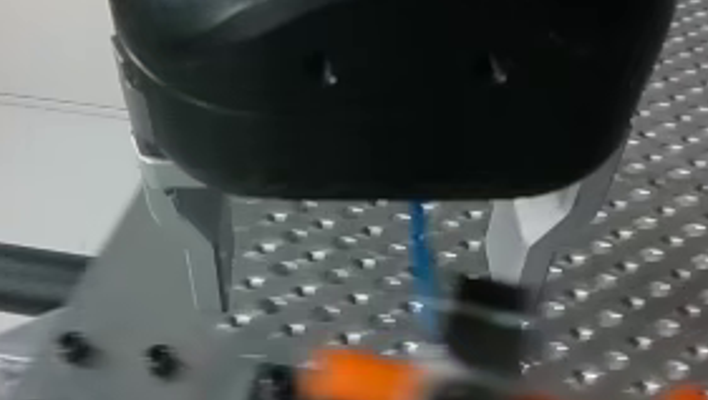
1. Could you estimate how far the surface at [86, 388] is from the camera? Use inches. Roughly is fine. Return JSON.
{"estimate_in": 9}
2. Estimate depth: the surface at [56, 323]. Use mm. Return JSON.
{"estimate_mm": 260}
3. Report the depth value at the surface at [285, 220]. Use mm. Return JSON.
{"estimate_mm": 315}
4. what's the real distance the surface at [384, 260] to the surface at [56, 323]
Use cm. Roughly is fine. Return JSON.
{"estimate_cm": 12}
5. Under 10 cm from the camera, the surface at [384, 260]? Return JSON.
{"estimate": false}
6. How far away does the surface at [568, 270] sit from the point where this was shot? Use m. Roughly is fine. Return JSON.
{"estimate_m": 0.30}
